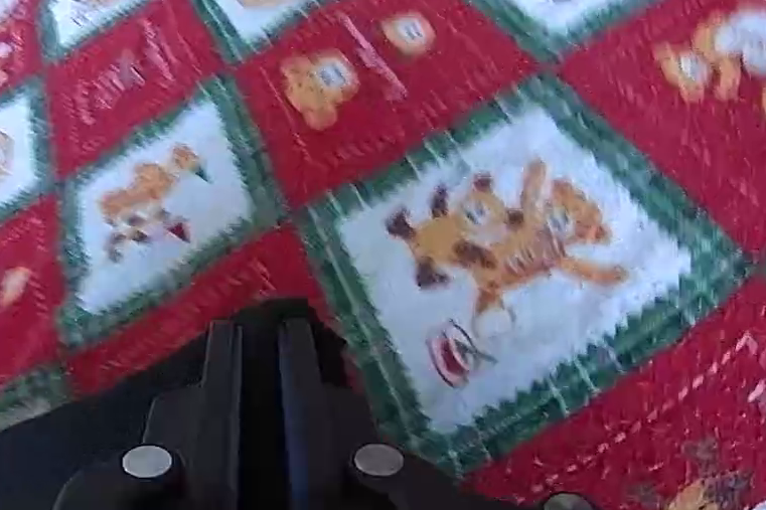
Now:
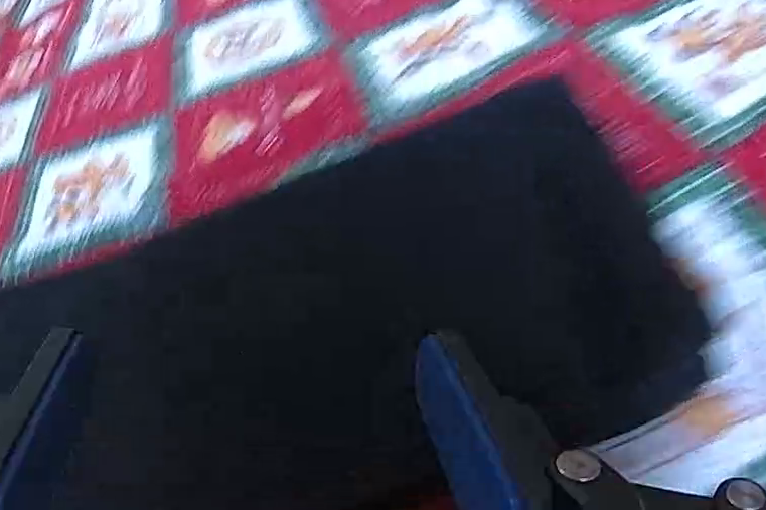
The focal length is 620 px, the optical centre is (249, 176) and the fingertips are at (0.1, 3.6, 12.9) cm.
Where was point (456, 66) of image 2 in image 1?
[162, 250]
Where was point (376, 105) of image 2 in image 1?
[77, 301]
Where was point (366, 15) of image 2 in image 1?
[90, 134]
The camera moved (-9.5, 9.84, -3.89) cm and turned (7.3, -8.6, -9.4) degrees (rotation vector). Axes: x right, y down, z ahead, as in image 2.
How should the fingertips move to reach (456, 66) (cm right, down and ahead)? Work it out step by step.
Same point in image 1: (162, 250)
Lens distortion: small
With the camera's turn undone = (162, 250) rotated by (-7.3, 8.6, 9.4) degrees = (237, 322)
Parallax in y = 322 − 66 = 256 px
Pixels from centre = 322 − 176 = 146 px
Depth = (focal length × move down − pixels from centre × move ahead) ÷ parallax = (620 × 9.84 − 146 × (-3.89)) ÷ 256 = (6100.8 − (-567.94)) ÷ 256 = 6668.74 ÷ 256 = 26.0 cm
Right of the camera ≈ 9.2 cm
Down from the camera ≈ -4.9 cm
From the fingertips = (right, down, depth) − fingertips = (9.2, -4.9, 26.0) − (0.1, 3.6, 12.9) = (9.1, -8.5, 13.1) cm
Between the fingers? no
